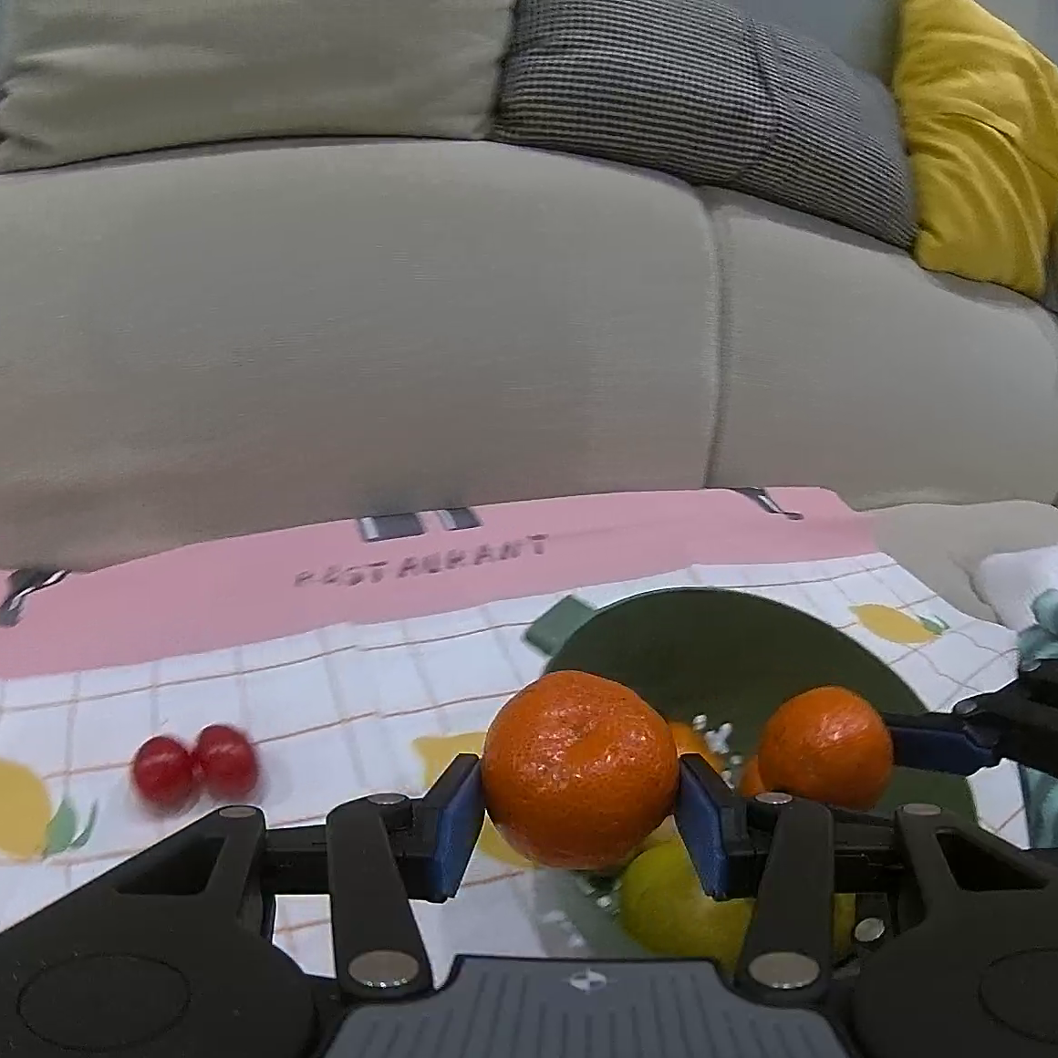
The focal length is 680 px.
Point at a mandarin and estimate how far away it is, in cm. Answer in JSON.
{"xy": [580, 763], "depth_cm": 13.1}
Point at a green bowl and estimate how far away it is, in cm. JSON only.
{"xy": [717, 652], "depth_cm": 33.2}
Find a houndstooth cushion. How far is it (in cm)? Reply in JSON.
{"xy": [701, 92], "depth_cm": 46.8}
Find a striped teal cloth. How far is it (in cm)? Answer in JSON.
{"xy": [1056, 639], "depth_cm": 41.6}
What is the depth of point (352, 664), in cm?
34.6
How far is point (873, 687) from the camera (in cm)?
31.3
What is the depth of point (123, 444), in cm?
37.0
